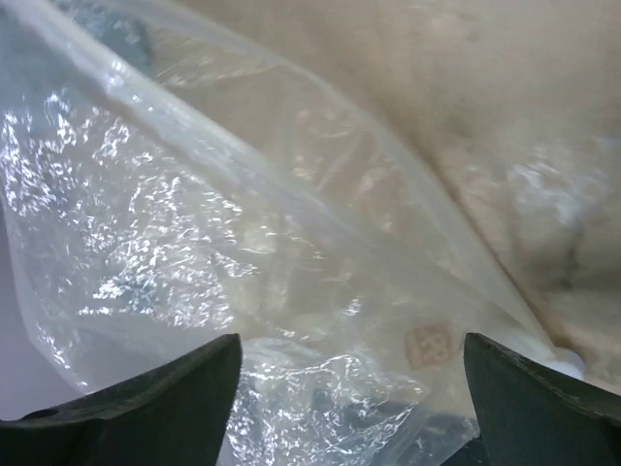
range to the spot at pixel x=191, y=143: 19.5 cm.
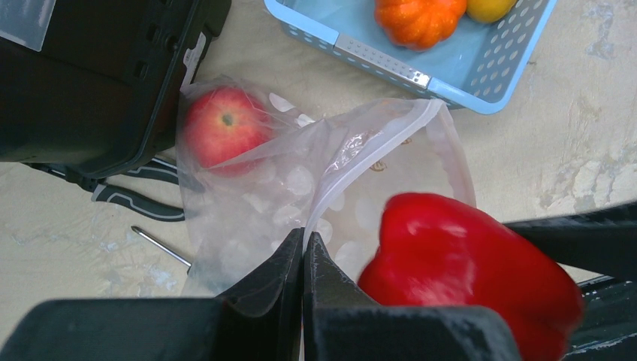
range to the spot at pixel x=551, y=189: 35.5 cm.
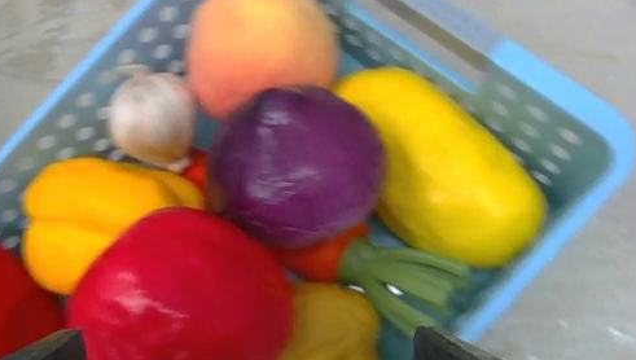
range to the spot at pixel x=556, y=202: 25.1 cm.
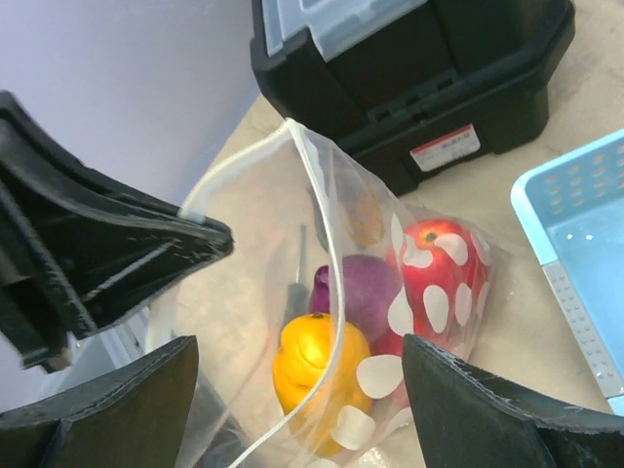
range to the spot at pixel x=33, y=190: 15.1 cm.
